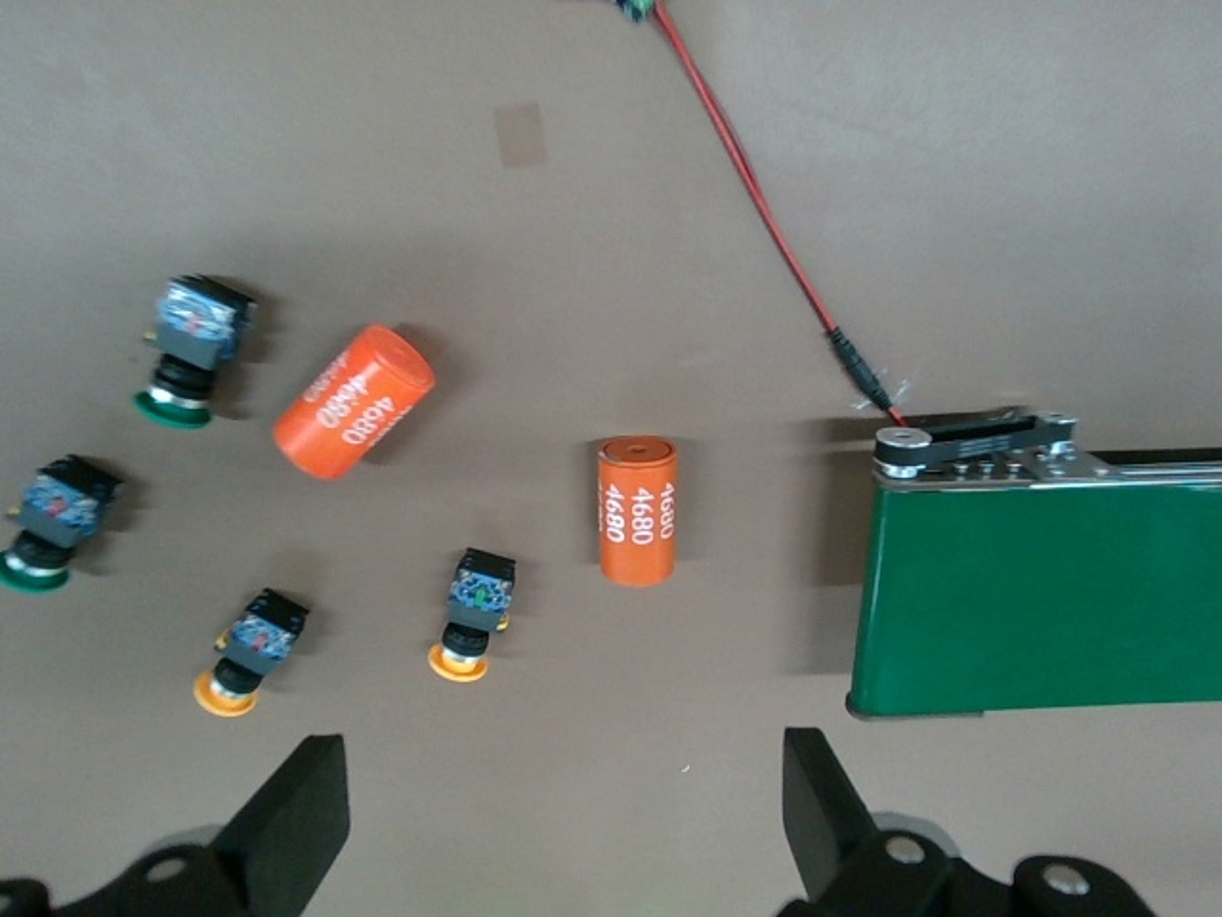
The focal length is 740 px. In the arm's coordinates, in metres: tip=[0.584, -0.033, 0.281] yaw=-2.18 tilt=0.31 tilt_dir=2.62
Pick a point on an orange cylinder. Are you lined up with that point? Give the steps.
Orange cylinder: pixel (379, 377)
Going straight down, the gripper lands at: (583, 380)
Error right in the picture ~ -0.106 m
Error up in the picture ~ 0.017 m
Picture right, in the arm's axes = (cos(yaw), sin(yaw)) = (cos(-2.18), sin(-2.18)) = (-0.572, -0.820)
Picture up, in the arm's axes = (-sin(yaw), cos(yaw)) = (0.820, -0.572)
Move = error right * picture right + error up * picture up = -0.106 * (-0.572, -0.820) + 0.017 * (0.820, -0.572) = (0.075, 0.077) m
New position = tip + move = (0.584, -0.033) + (0.075, 0.077) = (0.659, 0.044) m
Distance to move = sqrt(0.075**2 + 0.077**2) = 0.107 m
Lined up (within 0.02 m)? 0.107 >= 0.02, so no
